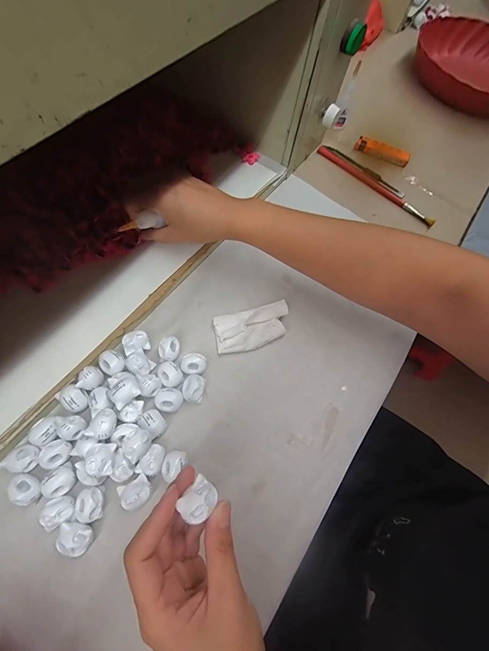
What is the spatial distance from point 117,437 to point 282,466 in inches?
5.94

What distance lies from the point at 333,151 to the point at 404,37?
1.358 feet

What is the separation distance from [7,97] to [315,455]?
1.052 feet

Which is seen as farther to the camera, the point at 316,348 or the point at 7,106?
the point at 316,348

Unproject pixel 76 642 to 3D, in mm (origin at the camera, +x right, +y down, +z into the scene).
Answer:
(-125, 235, 237)

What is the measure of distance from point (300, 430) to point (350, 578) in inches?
5.27

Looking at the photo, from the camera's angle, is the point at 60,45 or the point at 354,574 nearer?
the point at 60,45

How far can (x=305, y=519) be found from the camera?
27.8 cm

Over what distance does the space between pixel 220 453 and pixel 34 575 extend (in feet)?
0.548

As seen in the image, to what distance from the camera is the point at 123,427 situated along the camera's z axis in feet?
0.927

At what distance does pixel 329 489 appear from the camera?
291 mm

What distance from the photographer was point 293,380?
1.077ft

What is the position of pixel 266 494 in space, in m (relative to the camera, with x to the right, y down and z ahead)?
(0.020, 0.152, 0.287)

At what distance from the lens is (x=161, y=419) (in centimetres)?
29.0

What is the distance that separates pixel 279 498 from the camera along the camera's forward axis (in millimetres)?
286

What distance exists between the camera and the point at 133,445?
0.262 metres

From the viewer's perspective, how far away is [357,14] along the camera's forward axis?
12.98 inches

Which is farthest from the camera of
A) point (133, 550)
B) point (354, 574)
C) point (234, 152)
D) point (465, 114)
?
point (465, 114)

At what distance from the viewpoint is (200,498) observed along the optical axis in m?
0.201

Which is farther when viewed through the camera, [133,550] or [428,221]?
[428,221]

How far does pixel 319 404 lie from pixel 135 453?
0.177m

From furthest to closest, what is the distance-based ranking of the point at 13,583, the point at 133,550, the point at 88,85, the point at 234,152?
the point at 234,152, the point at 13,583, the point at 133,550, the point at 88,85

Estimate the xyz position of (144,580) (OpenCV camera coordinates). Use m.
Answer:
(-0.055, 0.141, 0.177)
